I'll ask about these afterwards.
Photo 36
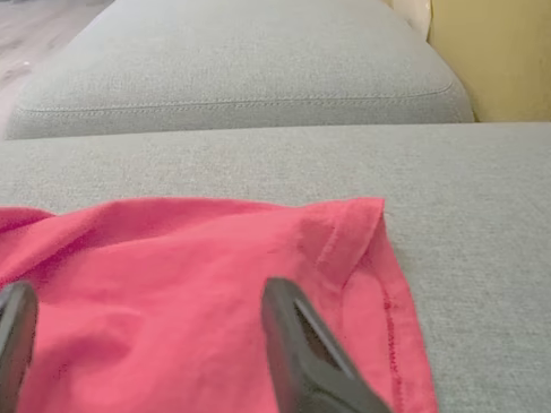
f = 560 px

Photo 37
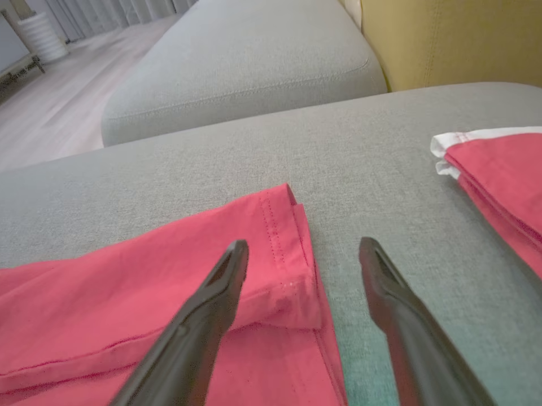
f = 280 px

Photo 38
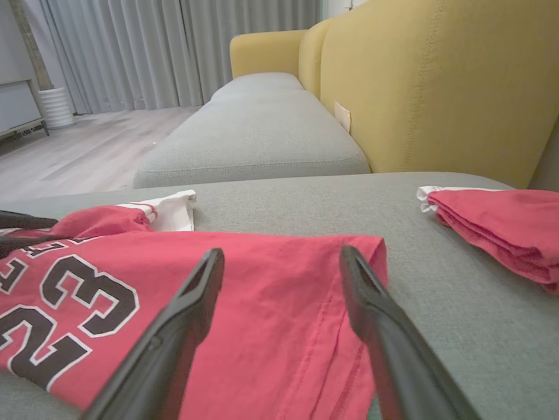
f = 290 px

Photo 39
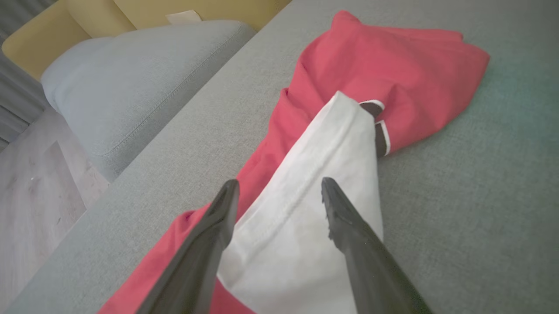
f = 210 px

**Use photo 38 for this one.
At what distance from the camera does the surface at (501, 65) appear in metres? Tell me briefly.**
Looks like 0.482 m.

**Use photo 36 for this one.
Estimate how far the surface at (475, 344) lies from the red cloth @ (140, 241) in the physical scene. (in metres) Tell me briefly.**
roughly 0.139 m

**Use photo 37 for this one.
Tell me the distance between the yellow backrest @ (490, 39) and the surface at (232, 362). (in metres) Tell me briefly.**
Around 0.483 m, point to point.

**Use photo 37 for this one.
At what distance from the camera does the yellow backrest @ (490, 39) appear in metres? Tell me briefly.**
Looks like 0.349 m.

